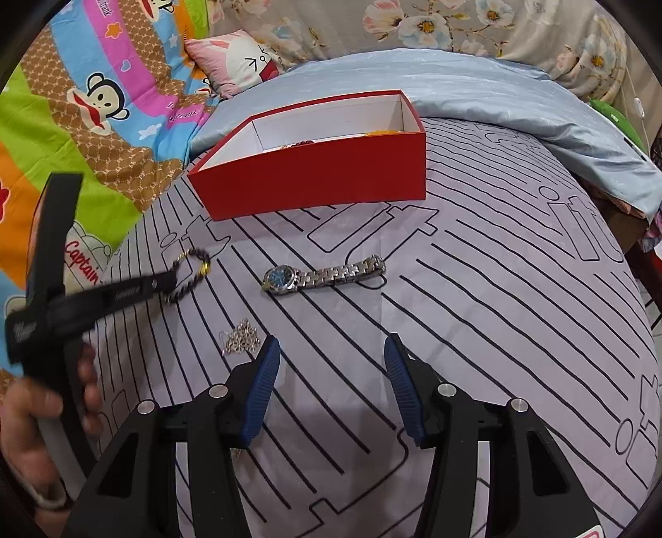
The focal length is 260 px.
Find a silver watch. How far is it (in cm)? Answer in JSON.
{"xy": [323, 275], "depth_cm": 18.1}
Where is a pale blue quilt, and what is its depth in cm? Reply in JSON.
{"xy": [476, 95], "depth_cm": 32.9}
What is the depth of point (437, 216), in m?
0.197
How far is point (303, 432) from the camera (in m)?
0.123
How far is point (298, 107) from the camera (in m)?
0.308
